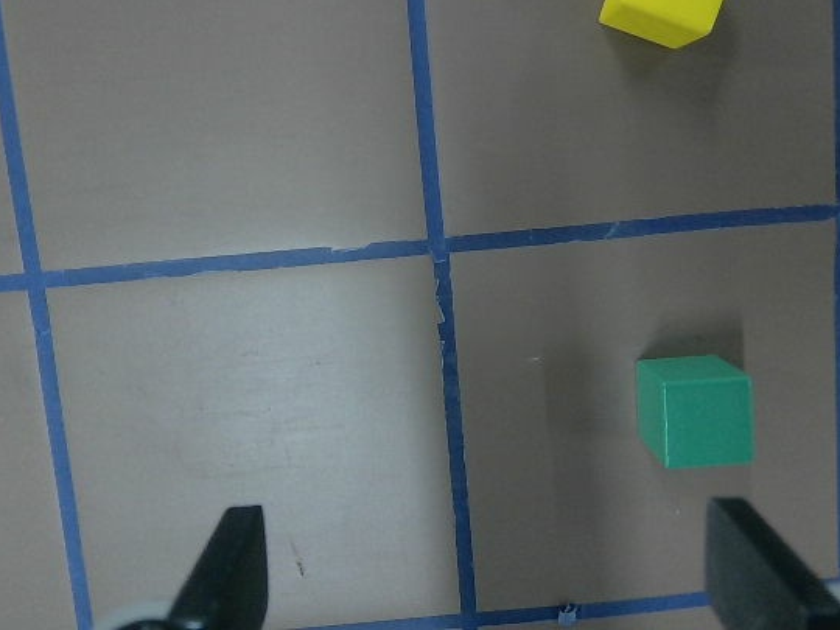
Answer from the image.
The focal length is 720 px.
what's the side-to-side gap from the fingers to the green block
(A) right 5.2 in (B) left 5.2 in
A
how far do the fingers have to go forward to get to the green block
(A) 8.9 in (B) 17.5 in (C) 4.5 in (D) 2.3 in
A
